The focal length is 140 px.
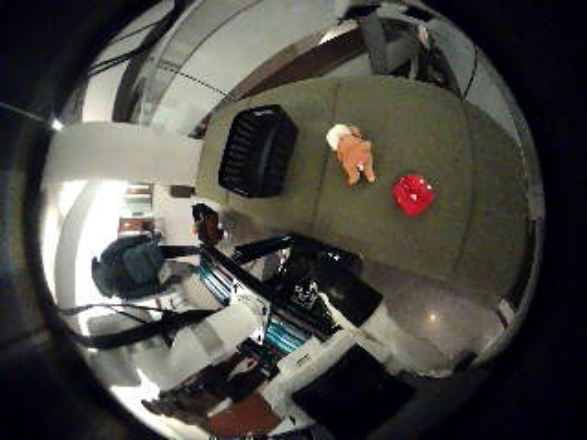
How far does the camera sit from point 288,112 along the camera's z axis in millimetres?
557

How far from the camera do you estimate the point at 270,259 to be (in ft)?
2.569

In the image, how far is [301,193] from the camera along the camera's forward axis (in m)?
0.545

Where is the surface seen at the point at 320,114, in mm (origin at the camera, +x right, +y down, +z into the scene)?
(116, -425, 484)

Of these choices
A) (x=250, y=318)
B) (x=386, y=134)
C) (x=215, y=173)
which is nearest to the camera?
(x=250, y=318)

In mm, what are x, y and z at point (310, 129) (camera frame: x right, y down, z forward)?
(77, -362, 509)

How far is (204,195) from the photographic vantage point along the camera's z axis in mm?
968

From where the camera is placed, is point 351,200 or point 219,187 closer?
point 351,200

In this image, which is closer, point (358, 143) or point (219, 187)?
point (358, 143)

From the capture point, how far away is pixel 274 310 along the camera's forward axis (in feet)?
0.935

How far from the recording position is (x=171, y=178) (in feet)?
3.566

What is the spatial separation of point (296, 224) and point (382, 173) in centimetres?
37.6

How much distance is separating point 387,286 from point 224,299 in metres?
0.956

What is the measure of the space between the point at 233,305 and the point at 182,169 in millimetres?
1514

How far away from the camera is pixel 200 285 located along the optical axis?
219.4 cm

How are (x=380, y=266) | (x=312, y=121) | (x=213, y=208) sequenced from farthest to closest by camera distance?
1. (x=213, y=208)
2. (x=380, y=266)
3. (x=312, y=121)

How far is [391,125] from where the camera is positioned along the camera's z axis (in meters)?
0.352

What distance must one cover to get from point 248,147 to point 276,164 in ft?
0.959

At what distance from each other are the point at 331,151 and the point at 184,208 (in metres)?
3.176

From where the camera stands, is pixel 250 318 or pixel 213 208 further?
pixel 213 208

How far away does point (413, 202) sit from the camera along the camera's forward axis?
0.296 meters

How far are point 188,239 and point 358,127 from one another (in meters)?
3.224

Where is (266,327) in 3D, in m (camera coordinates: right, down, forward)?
(-0.066, 0.291, 0.292)
